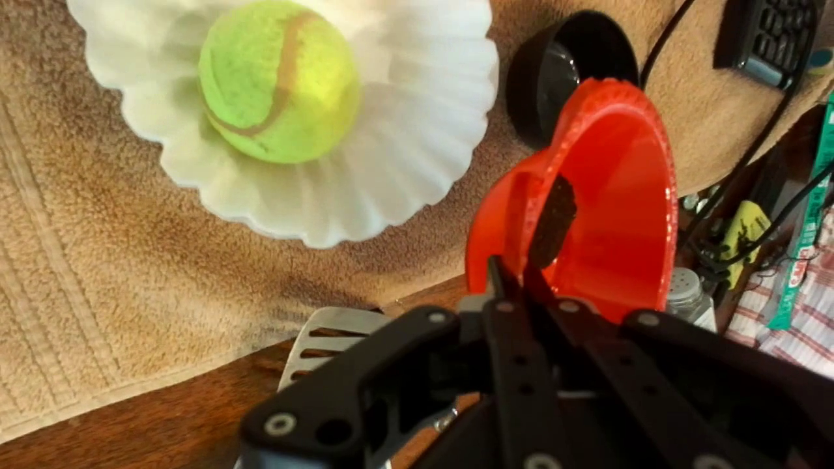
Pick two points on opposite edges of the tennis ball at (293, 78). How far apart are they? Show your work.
Actual size ~ 6.1 cm
Opposite edges: (204, 99), (355, 64)
Apparent size = sqrt((355 - 204)**2 + (99 - 64)**2) = 155 px
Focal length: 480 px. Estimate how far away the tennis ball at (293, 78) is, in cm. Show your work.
Depth = focal length * actual size / apparent size = 480 * 6.1 / 155 = 18.9 cm
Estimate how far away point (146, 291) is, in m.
0.223
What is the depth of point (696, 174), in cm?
41.4
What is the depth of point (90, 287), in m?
0.213
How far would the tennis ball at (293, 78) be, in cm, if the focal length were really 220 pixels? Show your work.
Depth = focal length * actual size / apparent size = 220 * 6.1 / 155 = 8.7 cm
